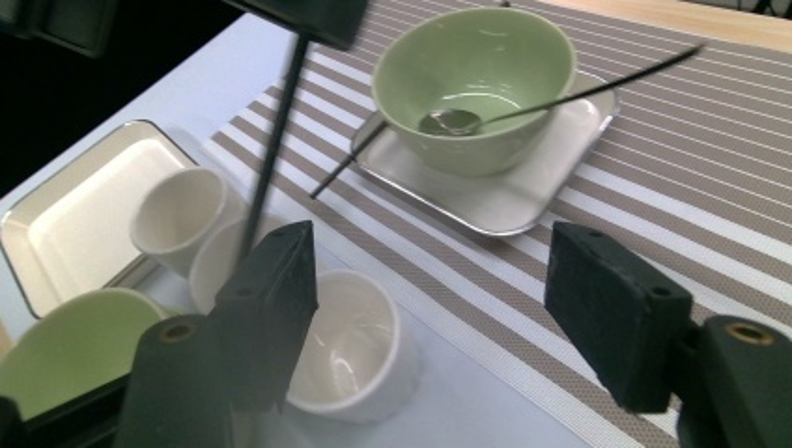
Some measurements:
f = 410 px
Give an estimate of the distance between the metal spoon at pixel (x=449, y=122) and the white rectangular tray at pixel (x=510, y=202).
7.1 cm.
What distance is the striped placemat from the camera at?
25.1 cm.
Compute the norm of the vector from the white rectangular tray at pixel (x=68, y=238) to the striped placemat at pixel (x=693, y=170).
47.0 cm.
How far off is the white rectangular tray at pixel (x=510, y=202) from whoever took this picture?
26.4 cm.
